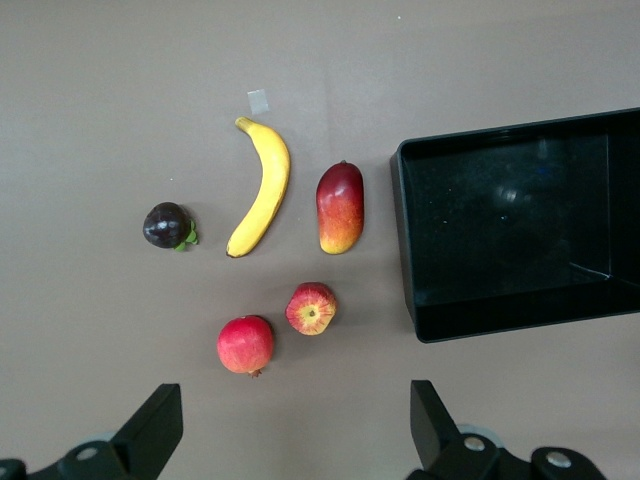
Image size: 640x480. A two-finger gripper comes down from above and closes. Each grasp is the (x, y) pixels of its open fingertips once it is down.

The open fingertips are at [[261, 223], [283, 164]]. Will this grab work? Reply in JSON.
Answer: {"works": false, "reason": "too_narrow"}

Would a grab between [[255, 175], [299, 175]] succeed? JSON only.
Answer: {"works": true}

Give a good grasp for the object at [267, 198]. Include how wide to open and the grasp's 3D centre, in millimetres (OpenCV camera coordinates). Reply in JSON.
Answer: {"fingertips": [[253, 188], [294, 192]], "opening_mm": 57, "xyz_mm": [-68, -74, 537]}

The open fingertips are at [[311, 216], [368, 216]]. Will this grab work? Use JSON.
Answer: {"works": true}

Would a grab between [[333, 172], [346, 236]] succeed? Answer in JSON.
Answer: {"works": false, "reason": "too_narrow"}

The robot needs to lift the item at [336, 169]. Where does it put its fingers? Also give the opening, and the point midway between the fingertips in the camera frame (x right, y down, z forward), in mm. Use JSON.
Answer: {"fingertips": [[309, 208], [370, 208]], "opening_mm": 81, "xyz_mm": [23, -48, 521]}

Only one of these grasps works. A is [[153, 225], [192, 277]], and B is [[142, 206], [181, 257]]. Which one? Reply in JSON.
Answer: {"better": "B", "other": "finger_hits_object"}

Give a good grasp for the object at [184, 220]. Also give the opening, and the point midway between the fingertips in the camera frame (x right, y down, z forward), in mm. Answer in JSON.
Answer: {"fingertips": [[159, 196], [181, 253]], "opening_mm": 84, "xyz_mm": [-211, -26, 534]}

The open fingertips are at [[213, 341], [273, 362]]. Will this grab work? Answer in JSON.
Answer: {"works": true}

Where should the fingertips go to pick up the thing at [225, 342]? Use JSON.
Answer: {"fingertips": [[218, 329], [275, 356]]}

